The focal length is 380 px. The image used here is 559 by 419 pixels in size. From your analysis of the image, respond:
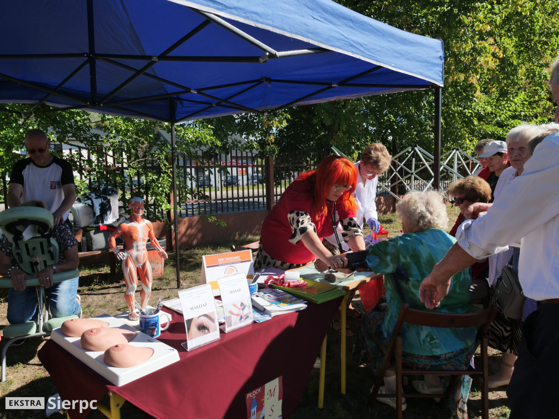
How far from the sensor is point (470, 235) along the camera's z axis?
1.31 meters

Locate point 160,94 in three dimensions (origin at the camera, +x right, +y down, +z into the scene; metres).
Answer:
(-1.40, -1.36, 4.43)

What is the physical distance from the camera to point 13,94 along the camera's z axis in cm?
406

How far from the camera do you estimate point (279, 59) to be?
3264mm

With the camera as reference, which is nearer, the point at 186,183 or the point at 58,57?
the point at 58,57

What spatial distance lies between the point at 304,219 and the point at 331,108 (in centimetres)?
708

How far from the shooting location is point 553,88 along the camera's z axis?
1.27 meters

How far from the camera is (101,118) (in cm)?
582

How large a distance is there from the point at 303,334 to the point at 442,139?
10.1 m

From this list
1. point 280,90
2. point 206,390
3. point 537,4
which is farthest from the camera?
point 537,4

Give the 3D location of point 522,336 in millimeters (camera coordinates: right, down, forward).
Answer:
(819, 427, 1270)

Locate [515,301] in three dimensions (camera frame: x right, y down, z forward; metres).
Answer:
(1.47, 0.58, 2.35)

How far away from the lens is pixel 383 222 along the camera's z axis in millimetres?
10289

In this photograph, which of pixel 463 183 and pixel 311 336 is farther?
pixel 463 183

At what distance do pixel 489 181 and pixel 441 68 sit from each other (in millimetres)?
1483

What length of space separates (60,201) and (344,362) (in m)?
2.95

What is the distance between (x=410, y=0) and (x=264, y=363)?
992cm

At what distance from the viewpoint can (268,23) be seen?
1837mm

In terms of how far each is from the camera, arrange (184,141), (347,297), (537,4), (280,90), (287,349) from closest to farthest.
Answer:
(287,349) → (347,297) → (280,90) → (184,141) → (537,4)

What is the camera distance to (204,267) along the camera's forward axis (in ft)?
7.25

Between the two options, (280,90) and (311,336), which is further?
(280,90)

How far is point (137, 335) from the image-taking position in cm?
175

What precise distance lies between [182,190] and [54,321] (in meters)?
3.72
